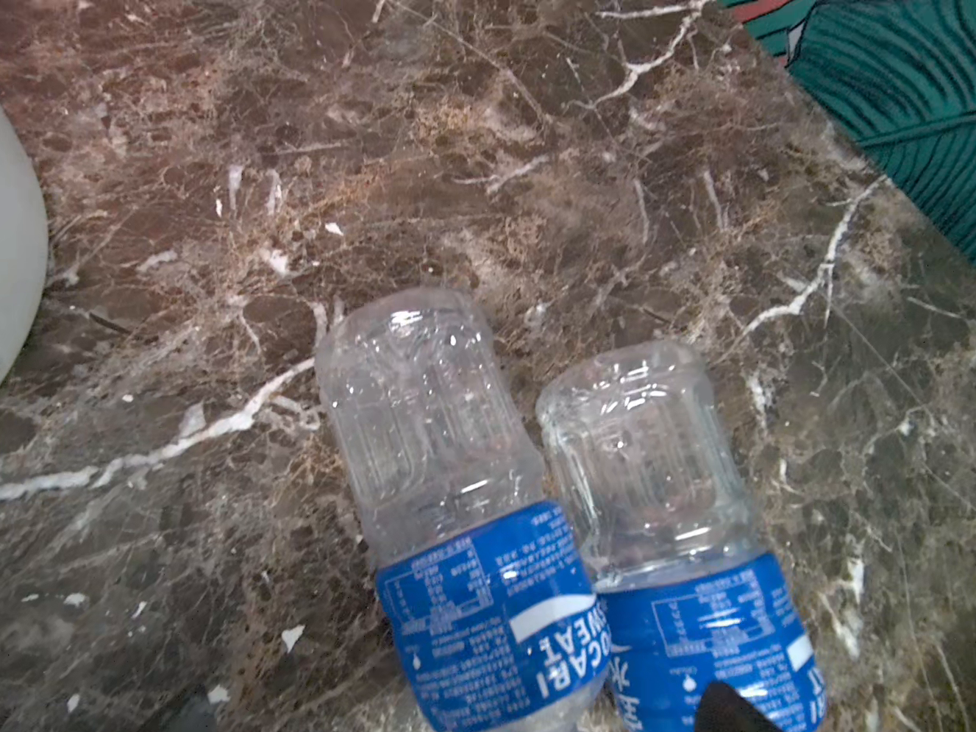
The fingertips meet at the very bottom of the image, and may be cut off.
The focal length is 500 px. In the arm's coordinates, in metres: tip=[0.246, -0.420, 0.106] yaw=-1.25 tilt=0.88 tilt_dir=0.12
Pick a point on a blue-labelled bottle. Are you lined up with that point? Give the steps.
Blue-labelled bottle: at (490, 605)
Where the gripper would land if it went straight down: (400, 687)
Error right in the picture ≈ 0.019 m
Error up in the picture ≈ 0.020 m
Picture right, in the arm's axes = (cos(yaw), sin(yaw)) = (cos(-1.25), sin(-1.25)) = (0.315, -0.949)
Picture up, in the arm's axes = (-sin(yaw), cos(yaw)) = (0.949, 0.315)
Move = error right × picture right + error up × picture up = 0.019 × (0.315, -0.949) + 0.020 × (0.949, 0.315) = (0.025, -0.012) m
Goal = tip + move = (0.246, -0.420) + (0.025, -0.012) = (0.271, -0.432) m
Distance to move = √(0.025² + (-0.012)²) = 0.028 m
Lined up (within 0.02 m)? 0.028 ≥ 0.02, so no
